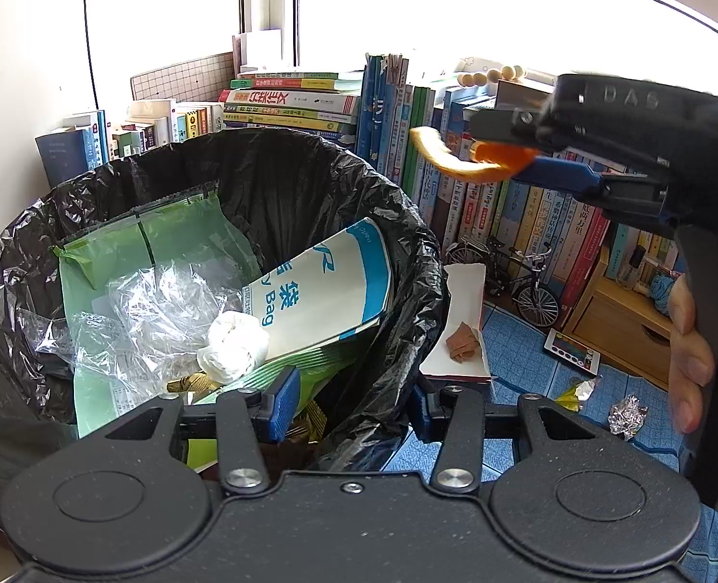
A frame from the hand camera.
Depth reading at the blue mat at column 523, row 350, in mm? 409 mm
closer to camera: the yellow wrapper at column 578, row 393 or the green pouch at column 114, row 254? The green pouch
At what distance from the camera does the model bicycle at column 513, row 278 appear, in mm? 437 mm
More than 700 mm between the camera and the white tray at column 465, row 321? No
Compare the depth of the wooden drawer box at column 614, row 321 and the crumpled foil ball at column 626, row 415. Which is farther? The wooden drawer box
